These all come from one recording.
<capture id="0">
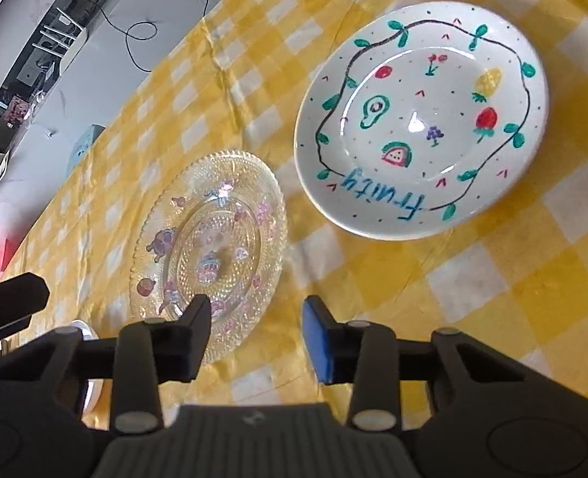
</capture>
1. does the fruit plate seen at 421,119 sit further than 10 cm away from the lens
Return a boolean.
True
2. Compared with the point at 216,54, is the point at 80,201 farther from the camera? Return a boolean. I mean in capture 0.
True
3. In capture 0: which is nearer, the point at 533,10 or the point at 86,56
The point at 533,10
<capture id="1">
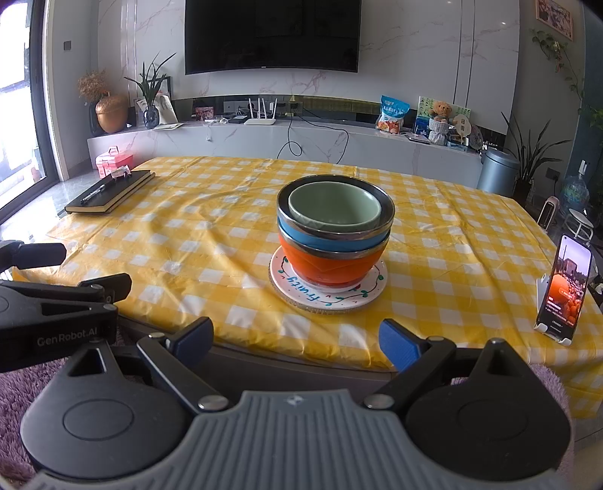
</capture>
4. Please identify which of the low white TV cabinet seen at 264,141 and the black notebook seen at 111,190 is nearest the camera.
The black notebook
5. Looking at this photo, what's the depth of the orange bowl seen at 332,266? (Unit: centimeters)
About 27.7 cm
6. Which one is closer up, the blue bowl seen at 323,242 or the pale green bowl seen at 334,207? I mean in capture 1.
The blue bowl
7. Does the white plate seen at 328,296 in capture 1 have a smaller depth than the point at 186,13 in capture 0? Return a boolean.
True
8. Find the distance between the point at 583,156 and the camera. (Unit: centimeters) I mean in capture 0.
About 14.5 cm
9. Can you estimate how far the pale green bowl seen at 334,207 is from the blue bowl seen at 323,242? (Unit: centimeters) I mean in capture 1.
About 8.2 cm
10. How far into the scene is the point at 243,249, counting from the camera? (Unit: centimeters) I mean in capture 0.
About 24.9 cm
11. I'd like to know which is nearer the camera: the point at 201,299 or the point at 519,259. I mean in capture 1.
The point at 201,299
